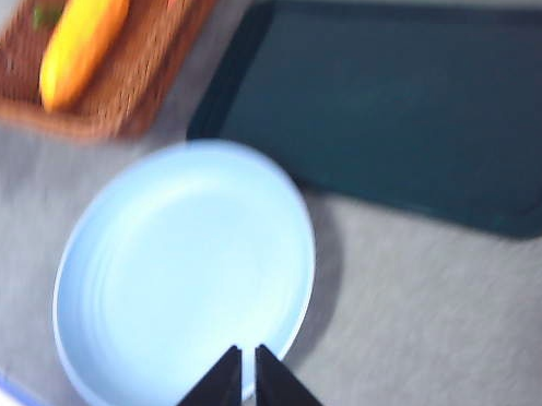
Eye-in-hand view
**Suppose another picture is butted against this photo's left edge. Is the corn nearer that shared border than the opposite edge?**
yes

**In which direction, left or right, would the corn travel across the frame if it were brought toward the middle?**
right

